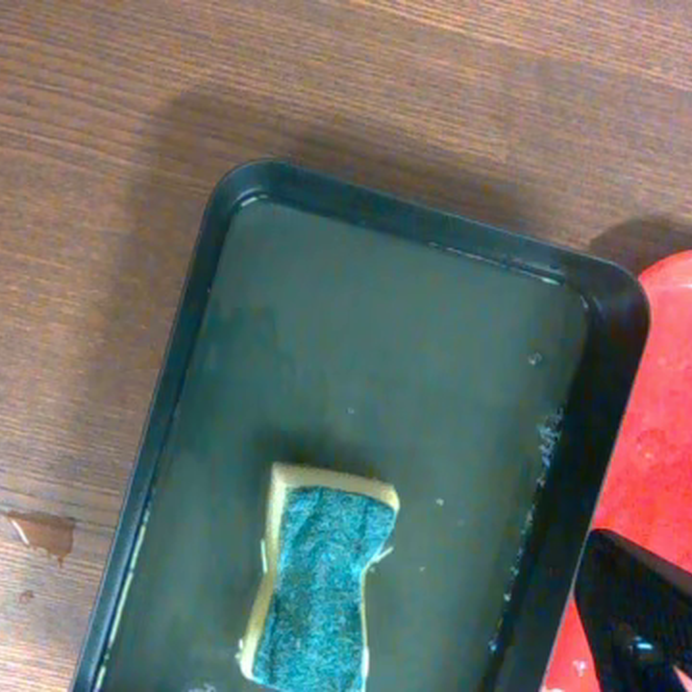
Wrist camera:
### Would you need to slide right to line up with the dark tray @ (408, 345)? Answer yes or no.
yes

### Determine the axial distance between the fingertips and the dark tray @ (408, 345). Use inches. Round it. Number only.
8

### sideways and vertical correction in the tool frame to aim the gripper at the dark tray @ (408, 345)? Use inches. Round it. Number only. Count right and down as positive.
(2, 2)

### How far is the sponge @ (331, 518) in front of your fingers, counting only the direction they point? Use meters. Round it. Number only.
0.13

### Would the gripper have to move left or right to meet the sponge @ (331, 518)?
right

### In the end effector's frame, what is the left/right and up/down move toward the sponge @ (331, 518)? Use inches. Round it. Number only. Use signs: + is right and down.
(1, 4)

